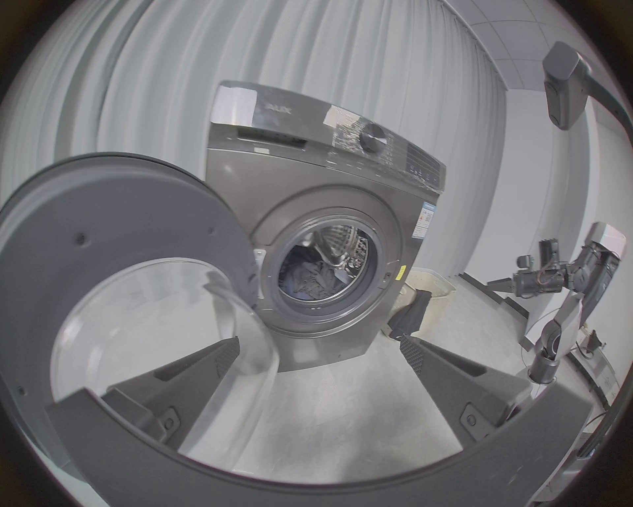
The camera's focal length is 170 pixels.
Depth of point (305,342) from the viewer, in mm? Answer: Depth: 525 mm.
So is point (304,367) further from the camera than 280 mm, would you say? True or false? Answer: True.
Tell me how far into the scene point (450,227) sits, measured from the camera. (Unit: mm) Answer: Approximately 1410 mm.
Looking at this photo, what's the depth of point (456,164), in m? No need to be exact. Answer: I'd say 1.07 m.
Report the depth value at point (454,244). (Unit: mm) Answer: It's 1585 mm away.
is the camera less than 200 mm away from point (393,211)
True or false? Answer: False.
